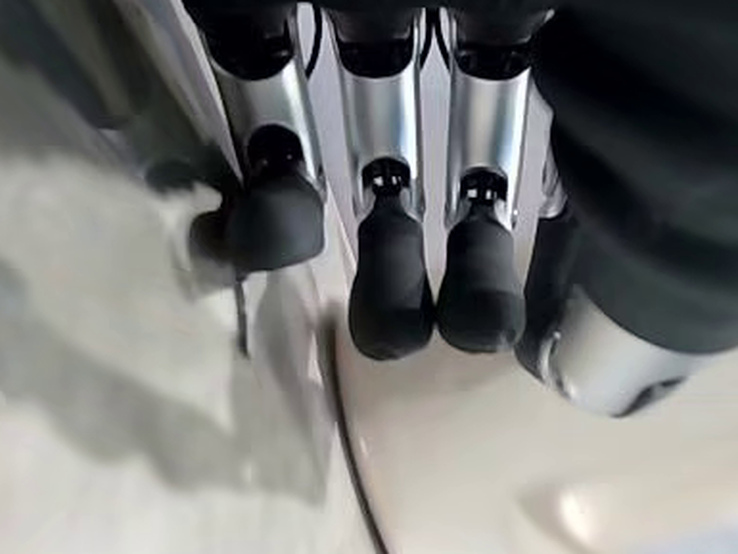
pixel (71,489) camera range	8 cm
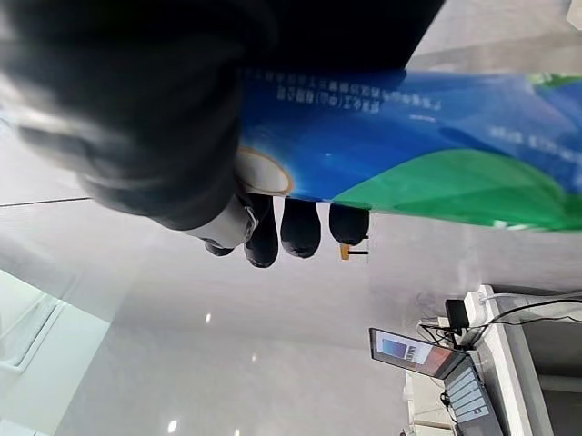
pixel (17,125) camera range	5 cm
